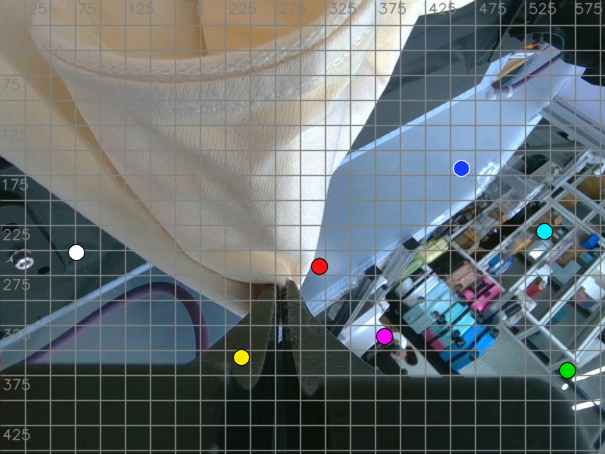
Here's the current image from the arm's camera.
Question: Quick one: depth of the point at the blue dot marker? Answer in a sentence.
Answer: The depth of the point at the blue dot marker is 688 mm.

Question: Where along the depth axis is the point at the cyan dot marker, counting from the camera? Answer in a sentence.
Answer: The point at the cyan dot marker has a depth from the camera of 4761 mm.

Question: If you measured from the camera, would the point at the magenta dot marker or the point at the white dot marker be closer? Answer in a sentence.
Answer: Of the point at the magenta dot marker and the point at the white dot marker, the camera is closer to the point at the white dot marker.

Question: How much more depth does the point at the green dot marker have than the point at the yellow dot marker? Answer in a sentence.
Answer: In this image, the point at the green dot marker is behind the point at the yellow dot marker by roughly 4111 mm.

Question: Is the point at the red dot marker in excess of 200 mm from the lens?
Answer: Yes.

